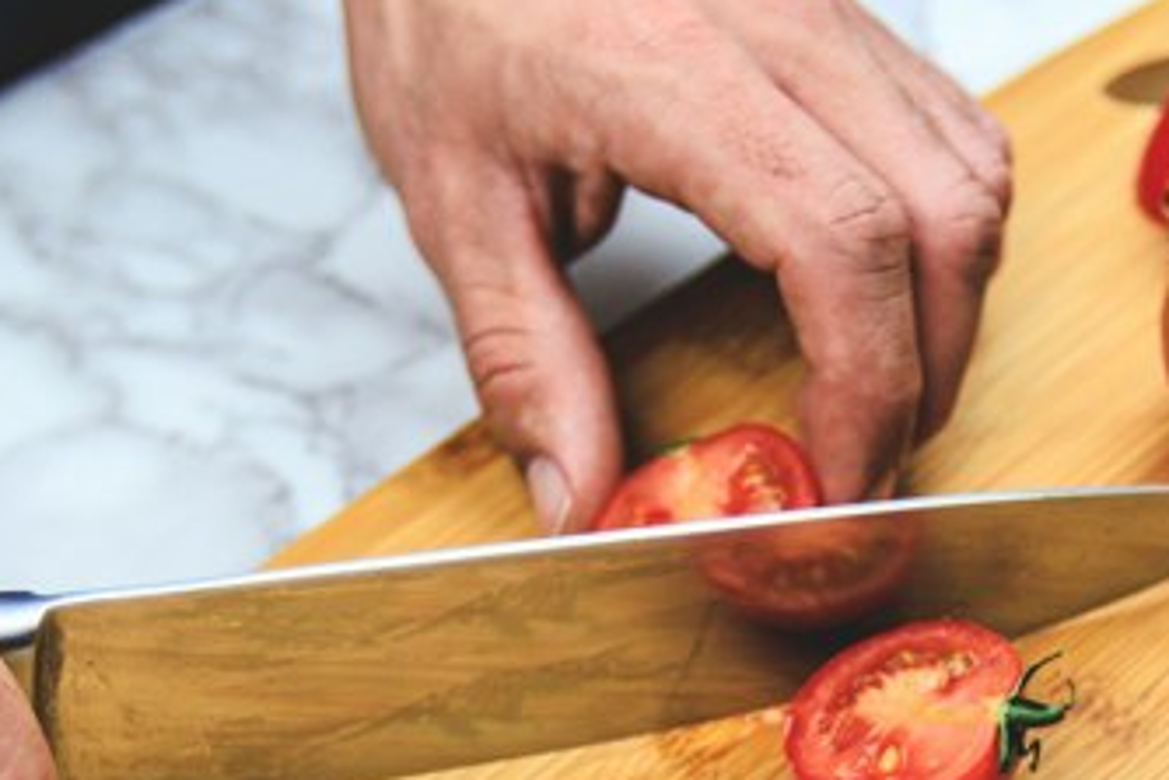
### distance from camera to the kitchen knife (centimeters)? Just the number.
71.3

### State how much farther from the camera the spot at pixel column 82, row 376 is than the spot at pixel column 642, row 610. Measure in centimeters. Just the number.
14.5

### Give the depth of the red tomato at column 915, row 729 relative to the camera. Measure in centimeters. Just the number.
70.4

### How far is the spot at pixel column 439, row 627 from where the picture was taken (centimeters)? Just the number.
70.3

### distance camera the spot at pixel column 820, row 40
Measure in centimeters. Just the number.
75.6

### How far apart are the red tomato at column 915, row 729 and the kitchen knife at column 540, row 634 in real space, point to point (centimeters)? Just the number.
7.0

